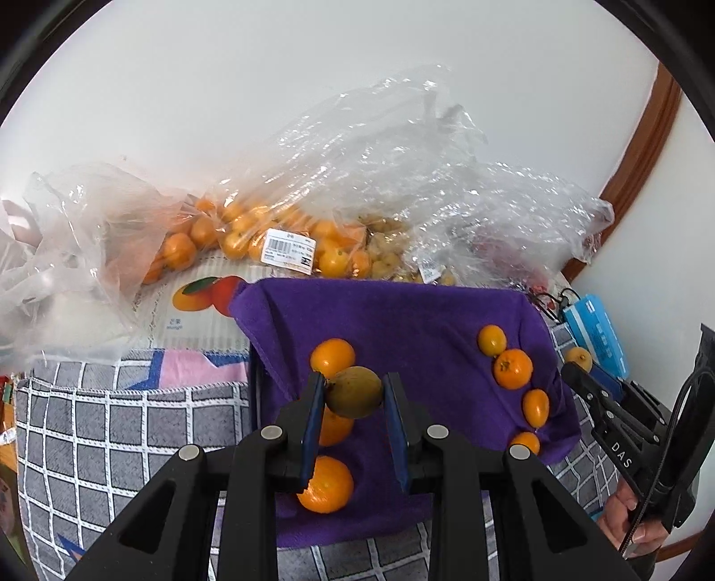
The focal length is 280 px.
Q1. From this vantage point, how far off is the purple cloth at (429, 313) in mm? Digits only.
A1. 284

Q2. Camera distance of the green-brown fruit at (353, 392) in mm? Digits only.
A2. 109

Q3. Tell me: the surface at (228, 119) or the surface at (532, 346), which is nearer the camera?
A3. surface at (228, 119)

Q4. Straight-line distance, the bag at (250, 224) to the barcode label at (289, 249) in mm? Digits only.
A4. 52

Q5. Would the bag at (250, 224) be farther from the viewpoint than the surface at (541, 506)?
A5. yes

Q6. How long would a straight line from the surface at (473, 141) to the green-brown fruit at (353, 392) be in mm? Digits only.
A6. 329

Q7. How much distance lies between the surface at (378, 150) and the purple cloth at (429, 313), point to point in mm? Digits only.
A7. 179

Q8. Give the depth of the barcode label at (289, 249) relative to the camera. Answer in mm. Digits only.
A8. 271

